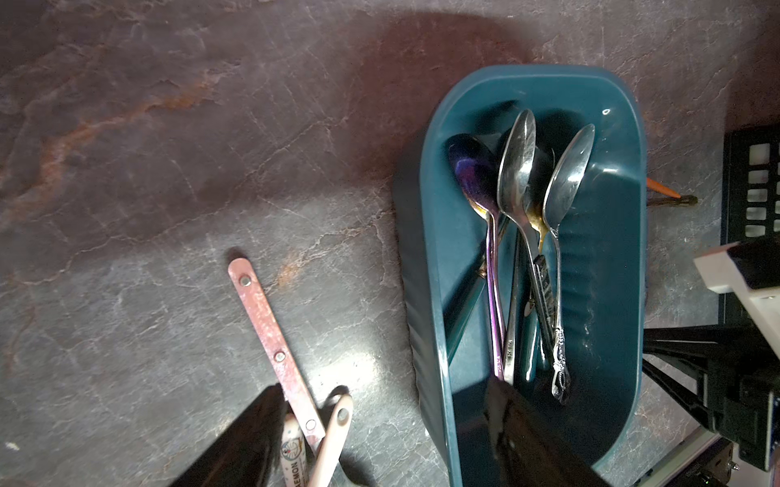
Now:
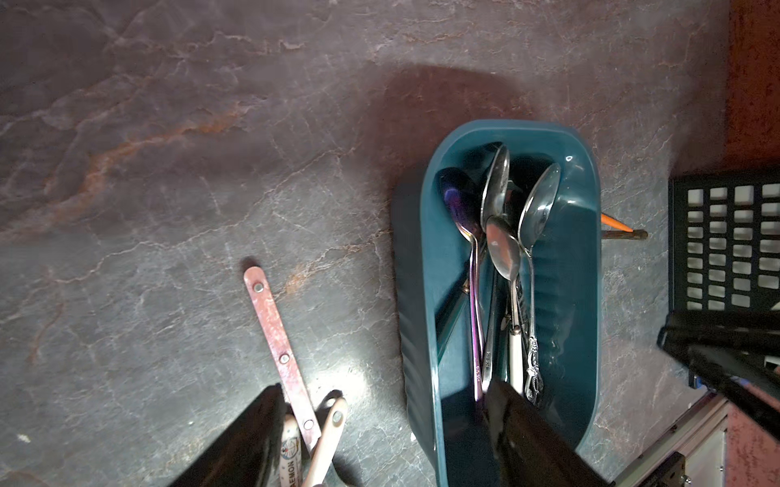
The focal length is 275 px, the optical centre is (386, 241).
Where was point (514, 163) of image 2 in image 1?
[539, 124]
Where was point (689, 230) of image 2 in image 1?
[749, 193]
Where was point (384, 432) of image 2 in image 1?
[396, 427]
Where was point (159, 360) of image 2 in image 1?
[146, 362]
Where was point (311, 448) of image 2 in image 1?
[315, 448]
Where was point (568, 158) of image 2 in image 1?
[605, 112]
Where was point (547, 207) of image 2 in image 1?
[578, 176]
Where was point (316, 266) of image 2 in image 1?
[310, 254]
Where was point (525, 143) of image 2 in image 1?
[551, 96]
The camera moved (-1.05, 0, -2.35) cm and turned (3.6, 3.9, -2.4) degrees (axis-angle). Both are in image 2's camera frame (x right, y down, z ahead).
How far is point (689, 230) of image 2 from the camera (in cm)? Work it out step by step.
Same point in image 1: (749, 193)
Lens distortion: small
Without the rotation = (749, 193) rotated by (-3.6, -3.9, 2.4) degrees = (701, 227)
Shift in x = 701 - 689 = 12 px
Pixels from centre = 701 - 386 = 315 px
Depth = (focal length * move right - pixels from centre * move ahead) / shift = (275 * (-1.05) - 315 * (-2.35)) / 12 = (-288.75 - (-740.25)) / 12 = 451.5 / 12 = 37.6 cm
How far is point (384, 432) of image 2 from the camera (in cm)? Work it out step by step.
Same point in image 1: (396, 427)
Lens distortion: small, but non-square pixels can throw off triangulation
Depth: about 22.0 cm
